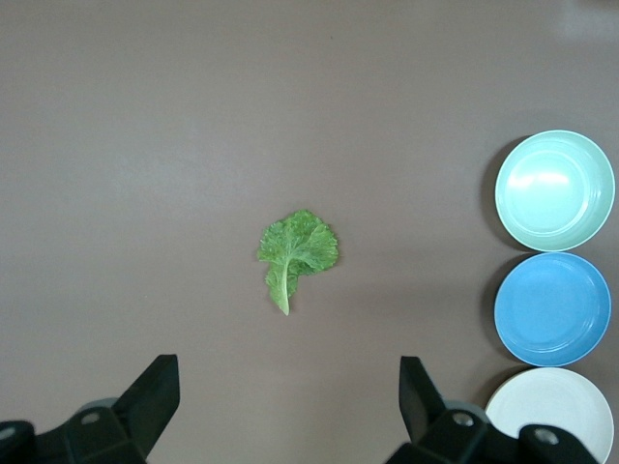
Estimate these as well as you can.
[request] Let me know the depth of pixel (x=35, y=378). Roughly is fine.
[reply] about 65 cm
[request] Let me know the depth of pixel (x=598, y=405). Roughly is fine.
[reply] about 65 cm
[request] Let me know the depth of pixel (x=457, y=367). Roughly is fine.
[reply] about 66 cm
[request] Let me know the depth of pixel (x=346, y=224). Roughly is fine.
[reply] about 63 cm
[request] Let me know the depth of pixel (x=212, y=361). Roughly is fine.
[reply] about 65 cm
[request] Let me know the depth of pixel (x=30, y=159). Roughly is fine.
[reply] about 62 cm
